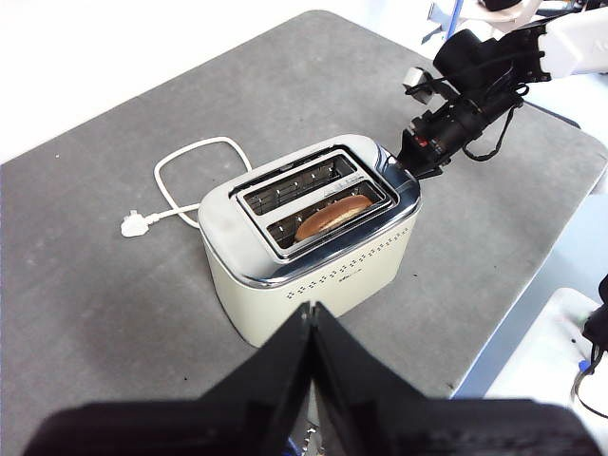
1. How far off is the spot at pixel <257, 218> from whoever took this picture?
The depth of the spot at pixel <257, 218> is 18.1 inches.
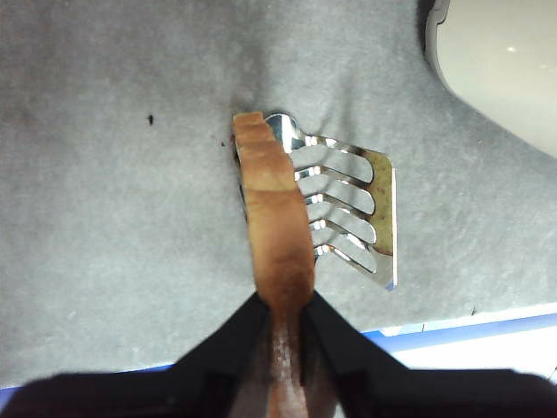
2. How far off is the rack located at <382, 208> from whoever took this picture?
The depth of the rack located at <382, 208> is 8.2 inches.
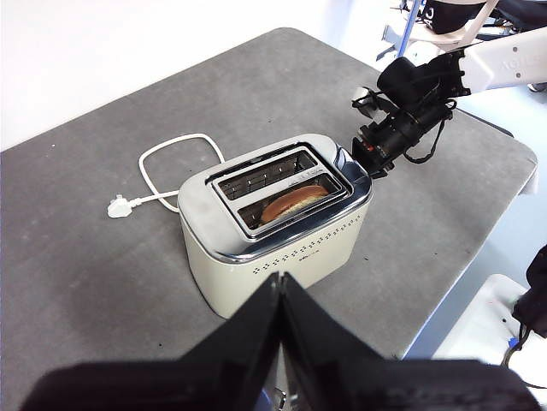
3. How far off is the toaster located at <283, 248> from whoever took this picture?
The depth of the toaster located at <283, 248> is 17.9 inches.
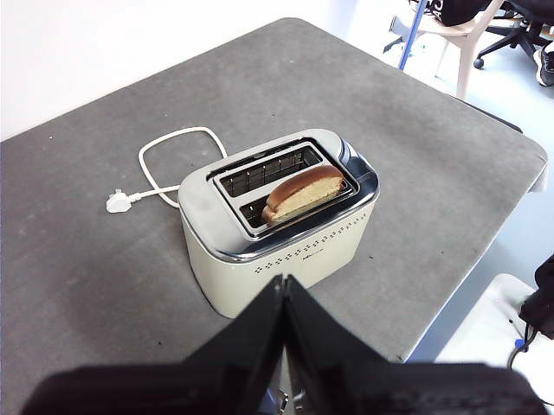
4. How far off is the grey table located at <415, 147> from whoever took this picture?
The depth of the grey table located at <415, 147> is 32.8 inches.
